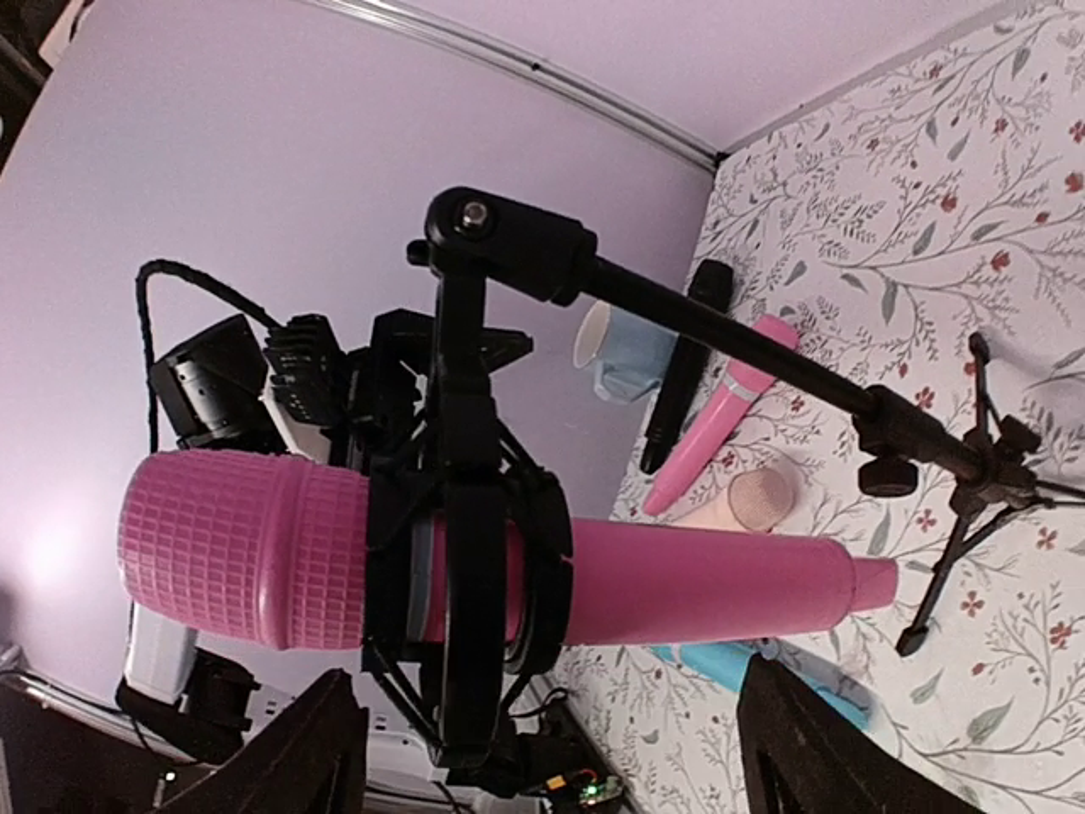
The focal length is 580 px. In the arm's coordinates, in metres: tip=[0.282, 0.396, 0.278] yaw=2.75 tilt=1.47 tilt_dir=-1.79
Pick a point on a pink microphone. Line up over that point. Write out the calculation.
Pink microphone: at (243, 543)
Where the gripper would land: (1053, 720)
Error right in the picture ≈ -0.015 m
Error up in the picture ≈ 0.022 m
Picture right, in the arm's axes = (cos(yaw), sin(yaw)) = (cos(2.75), sin(2.75)) = (-0.924, 0.382)
Picture up, in the arm's axes = (-sin(yaw), cos(yaw)) = (-0.382, -0.924)
Move = error right × picture right + error up × picture up = -0.015 × (-0.924, 0.382) + 0.022 × (-0.382, -0.924) = (0.005, -0.026) m
Target = tip + move = (0.282, 0.396) + (0.005, -0.026) = (0.287, 0.370) m
Length of the move = √(0.005² + (-0.026)²) = 0.026 m
Lined up before moving (within 0.02 m)? 0.026 ≥ 0.02, so no
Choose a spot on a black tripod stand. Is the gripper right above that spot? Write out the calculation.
Black tripod stand: at (533, 250)
Where the gripper would land: (1053, 720)
Error right in the picture ≈ 0.041 m, ignoring height (the point only appears left of the landing spot because of the viewpoint)
Error up in the picture ≈ 0.081 m
Picture right, in the arm's axes = (cos(yaw), sin(yaw)) = (cos(2.75), sin(2.75)) = (-0.924, 0.382)
Picture up, in the arm's axes = (-sin(yaw), cos(yaw)) = (-0.382, -0.924)
Move = error right × picture right + error up × picture up = 0.041 × (-0.924, 0.382) + 0.081 × (-0.382, -0.924) = (-0.069, -0.059) m
Target = tip + move = (0.282, 0.396) + (-0.069, -0.059) = (0.213, 0.337) m
Length of the move = √((-0.069)² + (-0.059)²) = 0.091 m
Lined up (within 0.02 m)? 0.091 ≥ 0.02, so no
